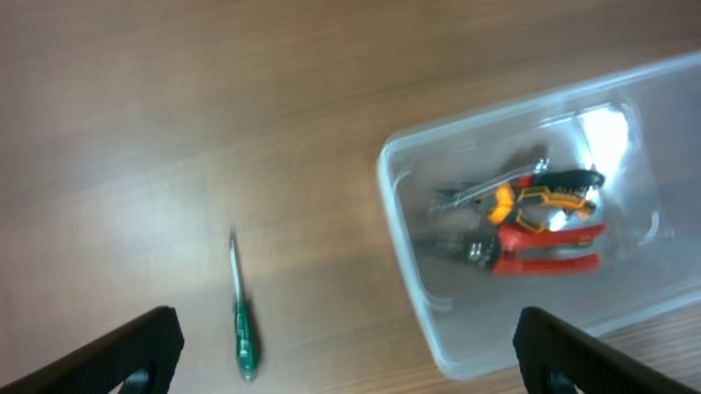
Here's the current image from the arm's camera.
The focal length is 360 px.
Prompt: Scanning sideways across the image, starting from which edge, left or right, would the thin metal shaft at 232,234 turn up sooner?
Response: left

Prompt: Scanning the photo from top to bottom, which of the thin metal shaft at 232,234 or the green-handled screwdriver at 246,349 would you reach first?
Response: the thin metal shaft

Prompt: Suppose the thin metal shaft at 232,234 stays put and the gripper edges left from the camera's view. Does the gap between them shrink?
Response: yes

